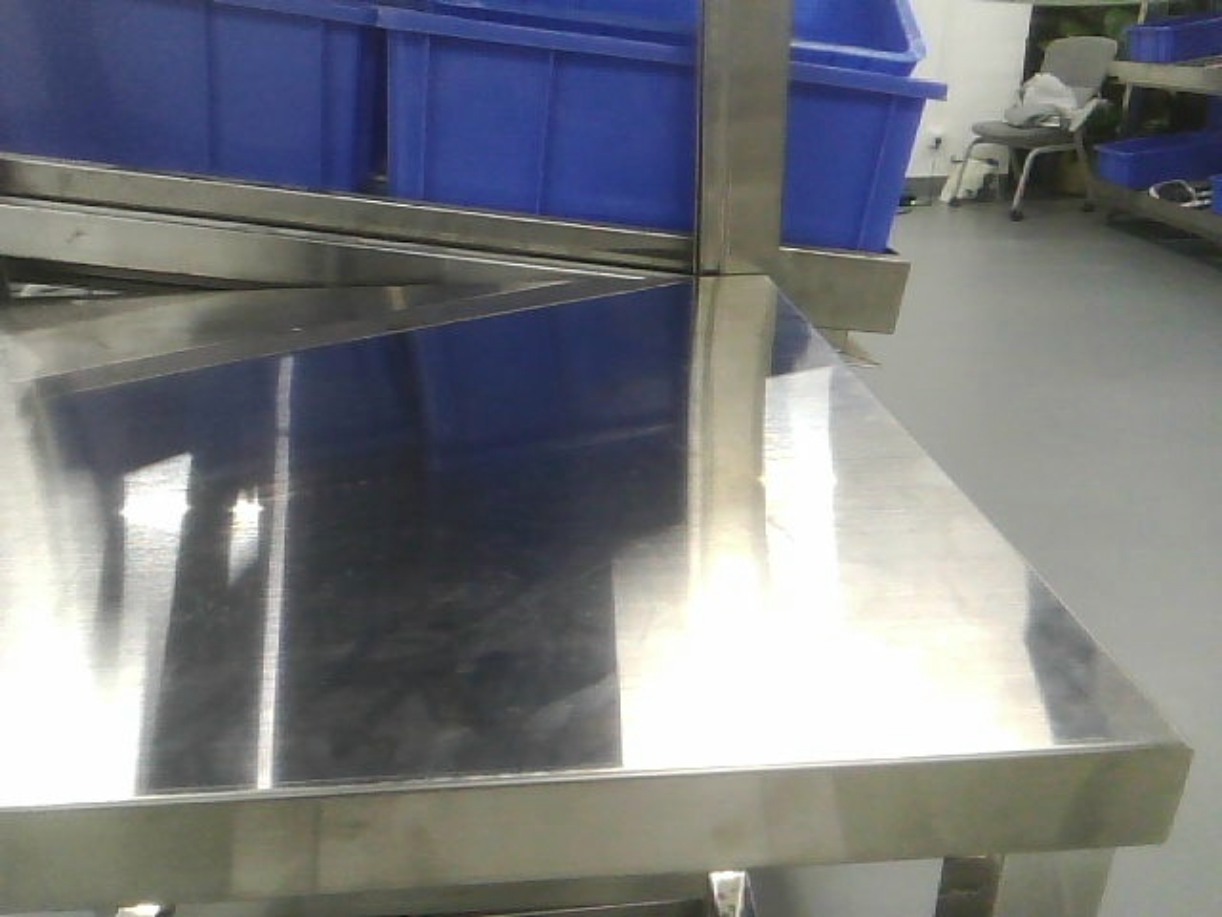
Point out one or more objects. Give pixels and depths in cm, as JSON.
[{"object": "stainless steel shelf rail", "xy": [113, 249], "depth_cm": 73.6}, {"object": "stainless steel shelf post", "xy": [745, 46], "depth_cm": 70.6}, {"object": "tilted blue bin on top", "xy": [881, 37], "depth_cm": 87.2}]
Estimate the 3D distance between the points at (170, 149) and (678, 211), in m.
0.47
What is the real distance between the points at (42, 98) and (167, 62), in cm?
11.5
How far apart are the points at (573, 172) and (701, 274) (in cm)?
14.6
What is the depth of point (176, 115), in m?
0.85
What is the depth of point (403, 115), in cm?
79.6
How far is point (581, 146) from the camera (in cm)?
80.3
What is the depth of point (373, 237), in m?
0.79
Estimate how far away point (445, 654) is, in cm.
31.1
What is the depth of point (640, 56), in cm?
77.2
